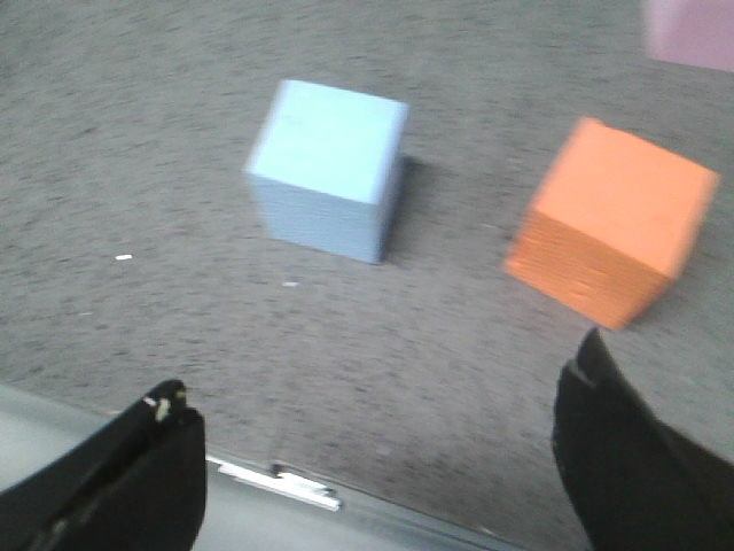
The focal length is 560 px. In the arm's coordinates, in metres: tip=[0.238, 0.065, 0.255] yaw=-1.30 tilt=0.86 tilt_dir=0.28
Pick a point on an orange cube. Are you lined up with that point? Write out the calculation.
Orange cube: pixel (604, 240)
Where the gripper would land if it went straight down: (384, 501)
Gap right in the picture ≈ 0.094 m
Gap up in the picture ≈ 0.091 m
Picture right, in the arm's axes = (cos(yaw), sin(yaw)) = (cos(-1.30), sin(-1.30)) = (0.267, -0.964)
Picture up, in the arm's axes = (-sin(yaw), cos(yaw)) = (0.964, 0.267)
Move = gap right * picture right + gap up * picture up = 0.094 * (0.267, -0.964) + 0.091 * (0.964, 0.267) = (0.113, -0.066) m
New position = tip + move = (0.238, 0.065) + (0.113, -0.066) = (0.351, -0.001) m
Length of the move = sqrt(0.113^2 + (-0.066)^2) = 0.131 m
Lined up (within 0.02 m)? 0.131 >= 0.02, so no
